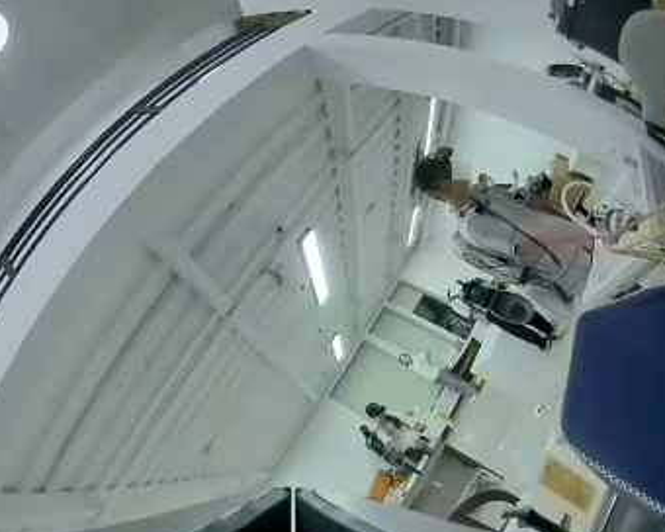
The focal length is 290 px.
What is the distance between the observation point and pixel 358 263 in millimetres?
4249

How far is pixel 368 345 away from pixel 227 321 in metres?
3.430

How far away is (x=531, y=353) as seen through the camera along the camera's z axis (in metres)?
3.043

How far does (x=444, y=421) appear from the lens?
15.154 ft

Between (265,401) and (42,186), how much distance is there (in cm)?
366.9

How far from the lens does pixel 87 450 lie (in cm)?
134.1

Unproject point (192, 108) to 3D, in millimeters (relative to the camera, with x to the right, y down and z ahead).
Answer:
(-693, -860, 1442)

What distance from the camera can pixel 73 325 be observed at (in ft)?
3.422

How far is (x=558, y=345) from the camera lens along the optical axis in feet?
9.038

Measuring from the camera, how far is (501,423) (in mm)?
3074

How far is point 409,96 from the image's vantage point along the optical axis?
12.326 feet

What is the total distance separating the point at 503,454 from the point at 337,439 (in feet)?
9.112

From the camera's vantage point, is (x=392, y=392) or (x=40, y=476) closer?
(x=40, y=476)

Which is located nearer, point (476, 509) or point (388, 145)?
point (476, 509)

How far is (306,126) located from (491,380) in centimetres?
364.1

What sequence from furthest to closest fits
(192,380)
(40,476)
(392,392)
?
(392,392) → (192,380) → (40,476)

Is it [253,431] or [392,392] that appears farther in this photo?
[392,392]

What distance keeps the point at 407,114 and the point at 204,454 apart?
16.308ft

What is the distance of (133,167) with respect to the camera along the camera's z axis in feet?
4.056

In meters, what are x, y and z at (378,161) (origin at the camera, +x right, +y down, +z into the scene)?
(0.600, -1.369, 3.946)

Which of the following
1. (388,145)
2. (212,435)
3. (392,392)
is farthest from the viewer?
(392,392)

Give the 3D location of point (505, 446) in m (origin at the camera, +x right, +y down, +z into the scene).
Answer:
(1.957, 1.821, 2.604)

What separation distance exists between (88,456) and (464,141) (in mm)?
6067
